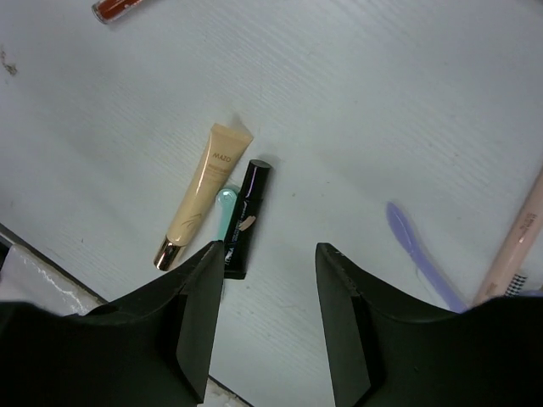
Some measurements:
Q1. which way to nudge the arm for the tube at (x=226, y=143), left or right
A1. Left.

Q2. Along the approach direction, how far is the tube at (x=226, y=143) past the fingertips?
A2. 9.5 cm.

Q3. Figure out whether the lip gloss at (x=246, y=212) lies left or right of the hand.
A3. Left.

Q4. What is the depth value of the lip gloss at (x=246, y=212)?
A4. 23.1 cm.

